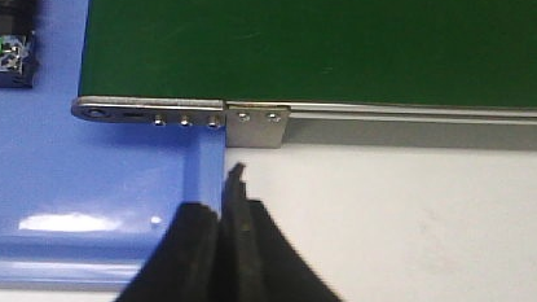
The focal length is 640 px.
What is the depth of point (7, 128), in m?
0.386
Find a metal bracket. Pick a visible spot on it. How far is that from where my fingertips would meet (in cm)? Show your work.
Where the fingertips would meet: at (217, 281), depth ~ 11.6 cm
Metal bracket: at (254, 125), depth ~ 34.1 cm
Ahead = object depth - fingertip depth = 34.1 - 11.6 = 22.5 cm
Right of the fingertips ~ 1.9 cm
Down from the fingertips ~ -2.0 cm
Total distance = sqrt(ahead**2 + right**2 + down**2) = sqrt(22.5**2 + 1.9**2 + (-2.0)**2) = 22.7 cm
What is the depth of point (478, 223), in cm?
36.4
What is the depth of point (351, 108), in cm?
32.1
